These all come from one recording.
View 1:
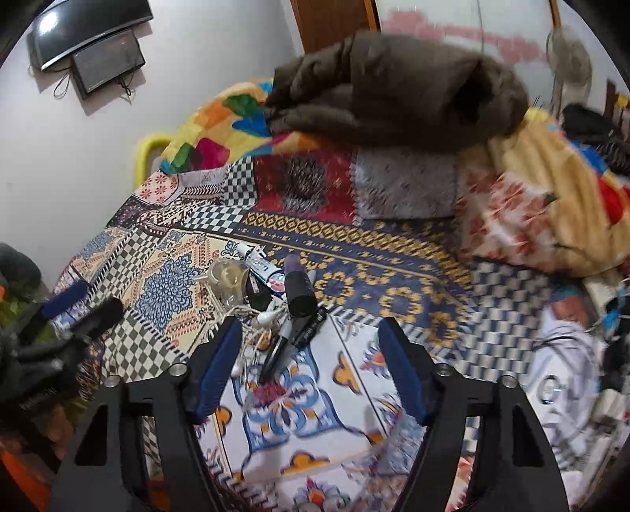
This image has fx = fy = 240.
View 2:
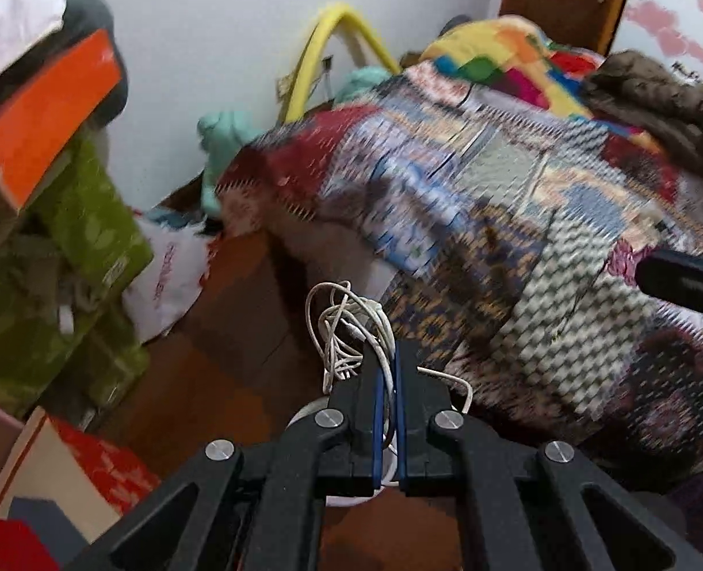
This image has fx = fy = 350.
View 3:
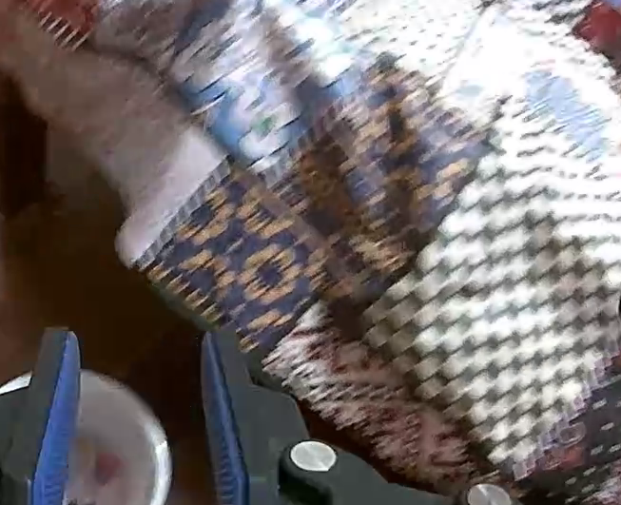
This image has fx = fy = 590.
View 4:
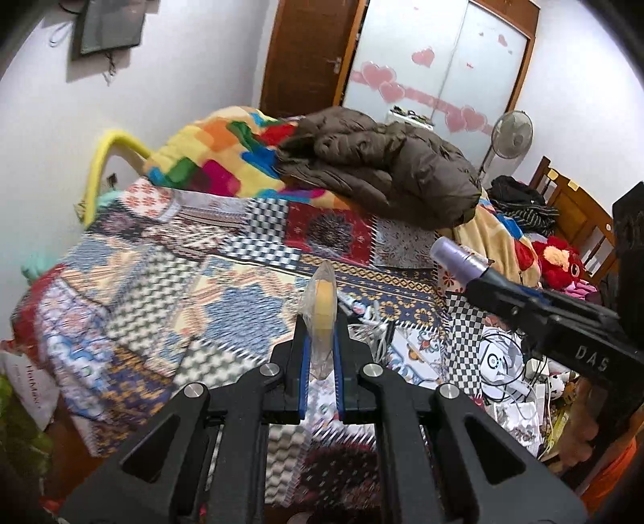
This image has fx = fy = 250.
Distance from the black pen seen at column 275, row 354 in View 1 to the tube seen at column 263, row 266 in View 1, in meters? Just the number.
0.11
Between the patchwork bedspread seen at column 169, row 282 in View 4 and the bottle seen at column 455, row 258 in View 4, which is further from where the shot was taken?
patchwork bedspread
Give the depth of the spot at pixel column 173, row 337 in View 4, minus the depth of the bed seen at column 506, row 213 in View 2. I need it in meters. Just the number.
-0.13
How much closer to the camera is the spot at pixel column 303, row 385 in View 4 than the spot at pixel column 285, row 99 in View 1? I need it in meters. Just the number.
0.43
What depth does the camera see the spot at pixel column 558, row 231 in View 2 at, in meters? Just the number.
0.42
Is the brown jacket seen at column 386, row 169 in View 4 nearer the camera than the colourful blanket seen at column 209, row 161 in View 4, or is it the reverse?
brown jacket
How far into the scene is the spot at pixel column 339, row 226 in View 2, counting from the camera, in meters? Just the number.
0.49
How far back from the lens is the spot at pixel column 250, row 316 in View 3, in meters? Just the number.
0.44
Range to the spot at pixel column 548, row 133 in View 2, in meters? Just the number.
0.65
